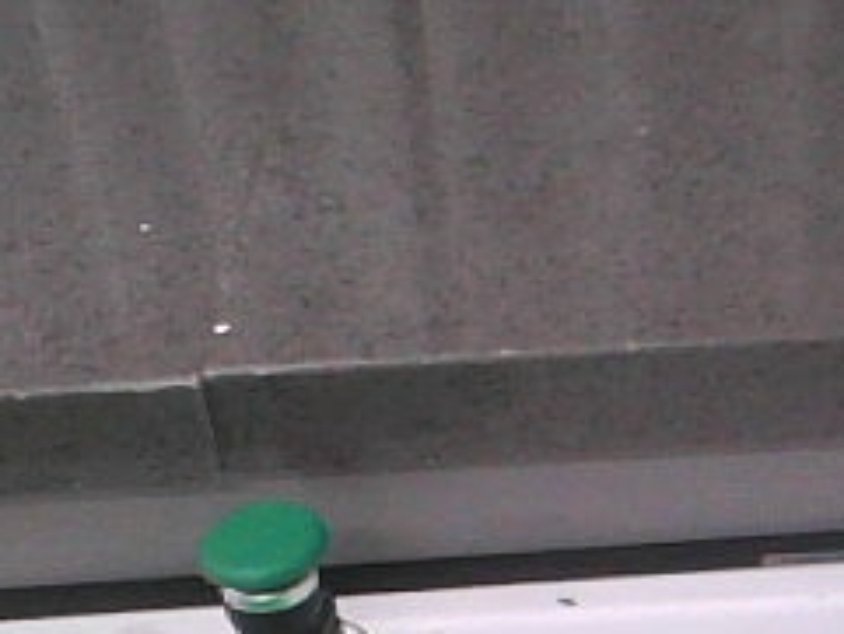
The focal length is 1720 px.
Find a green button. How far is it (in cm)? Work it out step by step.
Position in the image: (267, 544)
Edge pixels: (201, 548), (323, 548)
Span in pixels = 323 - 201 = 122 px
True span: about 3.5 cm
Distance from the camera = focal length * true span / span in pixels = 1720 * 3.5 / 122 = 49.3 cm
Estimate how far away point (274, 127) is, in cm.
68.0
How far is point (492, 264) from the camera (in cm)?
57.9
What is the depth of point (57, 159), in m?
0.666
